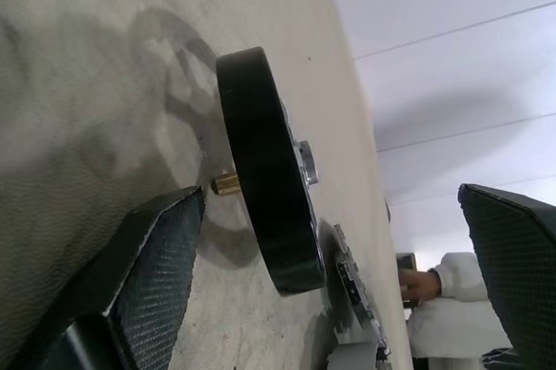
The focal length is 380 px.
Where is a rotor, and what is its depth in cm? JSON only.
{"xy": [270, 212], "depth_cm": 9.8}
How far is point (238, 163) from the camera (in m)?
0.10
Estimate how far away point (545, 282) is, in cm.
6.8
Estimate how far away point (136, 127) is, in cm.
9.7
